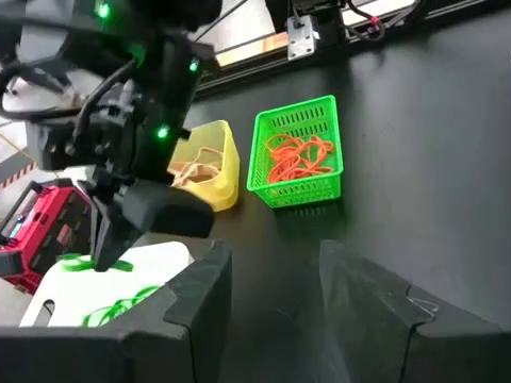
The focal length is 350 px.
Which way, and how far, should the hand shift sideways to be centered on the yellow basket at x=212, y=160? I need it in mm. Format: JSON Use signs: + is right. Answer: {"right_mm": -64}
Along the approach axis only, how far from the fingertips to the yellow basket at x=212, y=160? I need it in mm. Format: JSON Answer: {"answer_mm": 429}
